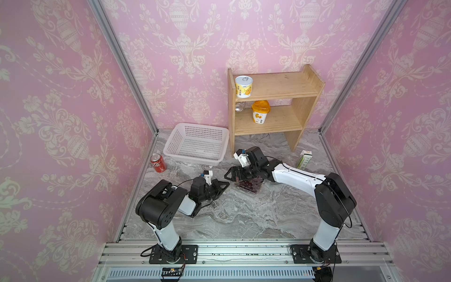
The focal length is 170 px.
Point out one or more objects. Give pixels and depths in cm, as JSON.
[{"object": "green white milk carton", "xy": [305, 156], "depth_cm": 92.6}, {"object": "aluminium rail frame", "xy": [270, 259], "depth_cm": 74.5}, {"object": "small glass jar on shelf", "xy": [239, 106], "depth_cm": 96.4}, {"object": "yellow white can on shelf", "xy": [243, 88], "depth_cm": 72.4}, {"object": "wooden two-tier shelf", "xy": [267, 103], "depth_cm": 91.0}, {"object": "orange lid white cup", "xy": [260, 109], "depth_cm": 89.4}]
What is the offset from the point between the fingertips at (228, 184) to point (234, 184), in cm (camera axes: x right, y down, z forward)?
3.2, 0.9, 3.7
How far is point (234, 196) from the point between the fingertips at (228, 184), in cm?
7.4
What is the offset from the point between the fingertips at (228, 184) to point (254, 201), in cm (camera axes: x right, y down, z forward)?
13.6, 8.8, -0.1
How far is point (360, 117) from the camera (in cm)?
92.0
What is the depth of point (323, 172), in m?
1.02
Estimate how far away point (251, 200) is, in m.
0.91
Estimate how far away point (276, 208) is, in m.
0.89
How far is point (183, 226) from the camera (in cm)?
83.1
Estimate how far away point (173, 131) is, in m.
1.09
